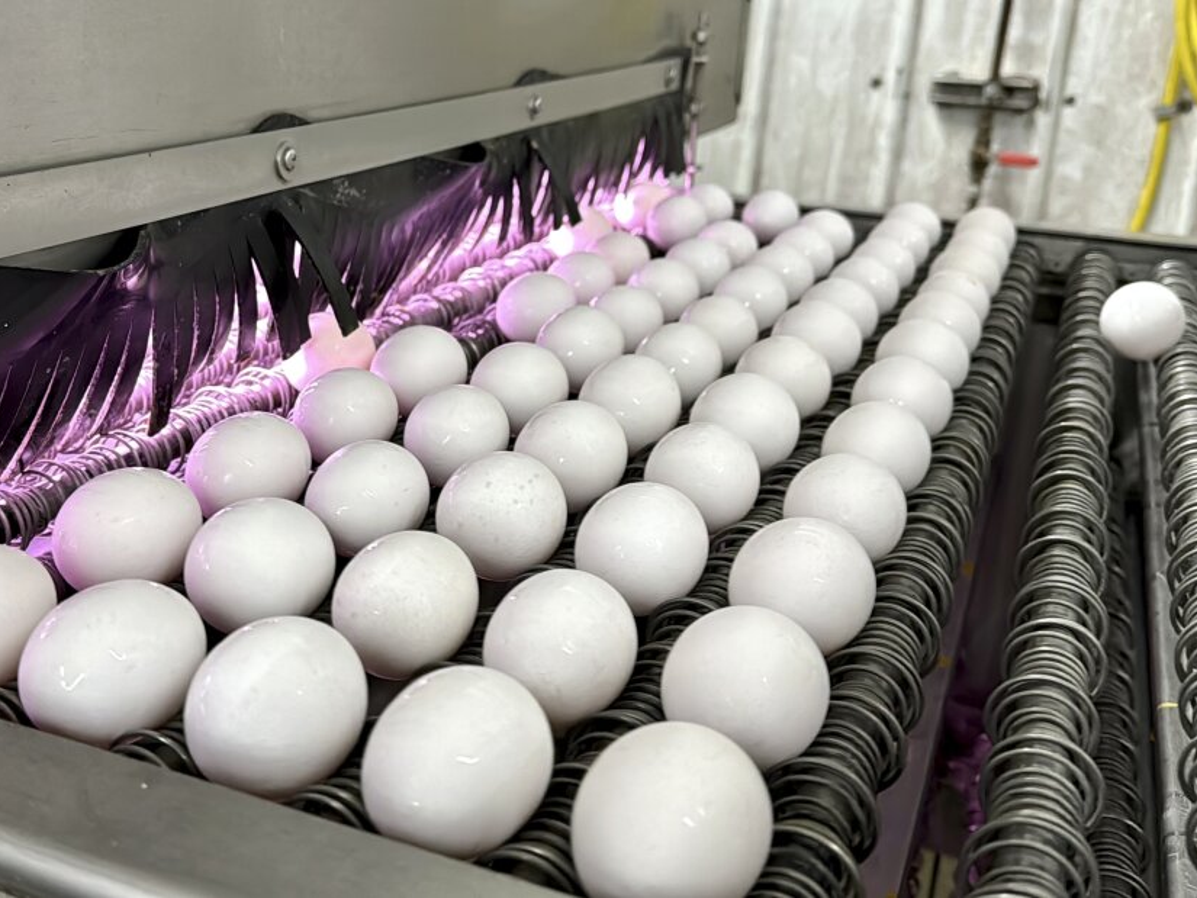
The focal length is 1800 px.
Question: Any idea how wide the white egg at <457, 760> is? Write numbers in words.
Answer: Four centimetres.

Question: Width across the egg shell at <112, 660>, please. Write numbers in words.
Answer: Four centimetres.

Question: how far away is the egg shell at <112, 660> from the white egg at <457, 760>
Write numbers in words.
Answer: Ten centimetres.

